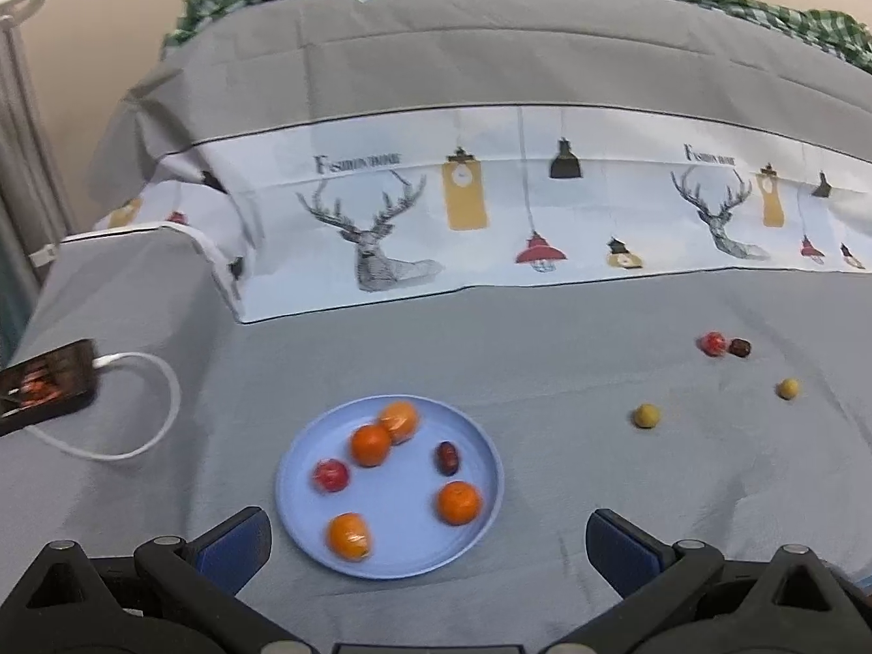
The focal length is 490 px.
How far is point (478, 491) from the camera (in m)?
0.420
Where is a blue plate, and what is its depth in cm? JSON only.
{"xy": [393, 494], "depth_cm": 42.6}
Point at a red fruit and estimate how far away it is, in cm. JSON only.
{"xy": [332, 473], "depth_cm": 41.7}
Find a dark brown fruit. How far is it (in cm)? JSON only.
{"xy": [447, 459], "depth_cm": 43.7}
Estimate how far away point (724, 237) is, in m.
0.720
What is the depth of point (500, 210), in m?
0.696
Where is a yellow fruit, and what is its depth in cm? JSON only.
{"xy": [647, 415], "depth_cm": 46.4}
